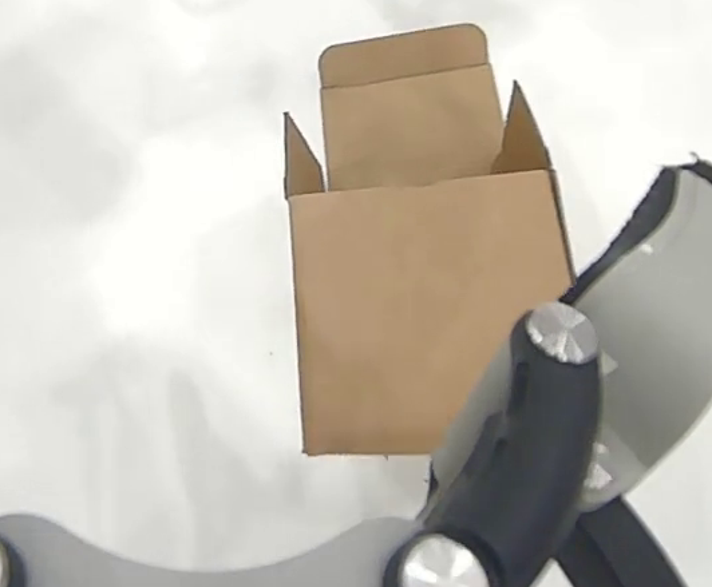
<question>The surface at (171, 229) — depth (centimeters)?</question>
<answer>Around 31.0 cm.</answer>
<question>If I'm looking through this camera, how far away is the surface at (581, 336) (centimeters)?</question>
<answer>The depth is 8.8 cm.</answer>
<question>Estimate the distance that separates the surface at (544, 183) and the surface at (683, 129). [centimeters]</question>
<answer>Roughly 12.6 cm in a straight line.</answer>
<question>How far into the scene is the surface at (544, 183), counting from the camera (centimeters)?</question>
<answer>I'd estimate 20.5 cm.</answer>
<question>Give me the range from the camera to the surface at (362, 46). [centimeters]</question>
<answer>About 30.5 cm from the camera.</answer>
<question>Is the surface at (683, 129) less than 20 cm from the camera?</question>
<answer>No</answer>
